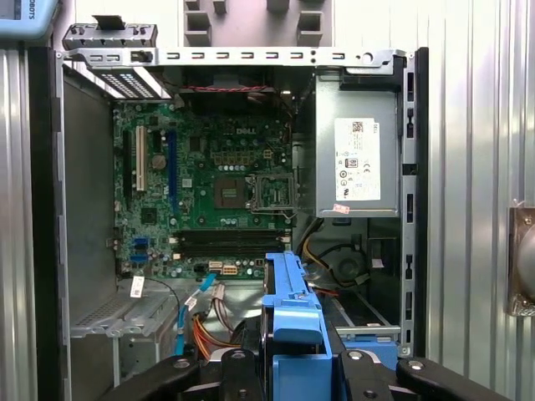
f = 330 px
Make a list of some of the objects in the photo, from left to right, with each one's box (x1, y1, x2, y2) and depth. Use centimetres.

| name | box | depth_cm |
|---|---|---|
| metal part | [0, 49, 38, 401] | 47.1 |
| metal part | [63, 23, 158, 50] | 33.0 |
| metal part | [64, 47, 405, 75] | 29.7 |
| metal part | [70, 290, 176, 338] | 36.1 |
| metal part | [91, 68, 160, 99] | 38.0 |
| green motherboard | [114, 103, 295, 278] | 45.0 |
| metal part | [135, 126, 147, 191] | 43.3 |
| metal part | [247, 173, 296, 211] | 44.4 |
| light blue device | [262, 251, 333, 401] | 12.2 |
| metal part | [336, 326, 401, 336] | 31.1 |
| metal part | [508, 207, 535, 316] | 46.6 |

